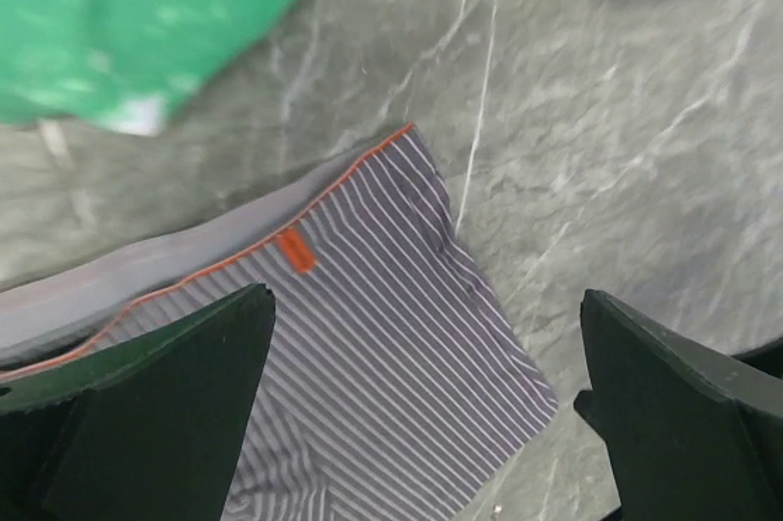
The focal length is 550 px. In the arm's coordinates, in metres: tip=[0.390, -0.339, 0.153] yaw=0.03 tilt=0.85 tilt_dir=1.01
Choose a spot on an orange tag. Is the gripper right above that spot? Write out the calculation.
Orange tag: at (288, 240)
Spot straight below the gripper: (283, 219)
Offset right in the picture ≈ 0.002 m
Offset up in the picture ≈ -0.010 m
Picture right, in the arm's axes = (cos(yaw), sin(yaw)) = (cos(0.03), sin(0.03)) = (1.000, 0.030)
Picture up, in the arm's axes = (-sin(yaw), cos(yaw)) = (-0.030, 1.000)
Move = offset right × picture right + offset up × picture up = 0.002 × (1.000, 0.030) + (-0.010) × (-0.030, 1.000) = (0.002, -0.010) m
New position = tip + move = (0.390, -0.339) + (0.002, -0.010) = (0.392, -0.349) m
Distance to move = √(0.002² + (-0.010)²) = 0.010 m
Lined up (within 0.02 m)? 0.010 < 0.02, so yes
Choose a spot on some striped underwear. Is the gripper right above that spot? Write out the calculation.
Striped underwear: at (401, 391)
Spot straight below the gripper: (283, 219)
Offset right in the picture ≈ 0.064 m
Offset up in the picture ≈ -0.108 m
Picture right, in the arm's axes = (cos(yaw), sin(yaw)) = (cos(0.03), sin(0.03)) = (1.000, 0.030)
Picture up, in the arm's axes = (-sin(yaw), cos(yaw)) = (-0.030, 1.000)
Move = offset right × picture right + offset up × picture up = 0.064 × (1.000, 0.030) + (-0.108) × (-0.030, 1.000) = (0.067, -0.106) m
New position = tip + move = (0.390, -0.339) + (0.067, -0.106) = (0.457, -0.445) m
Distance to move = √(0.067² + (-0.106)²) = 0.125 m
Lined up (within 0.02 m)? 0.125 ≥ 0.02, so no
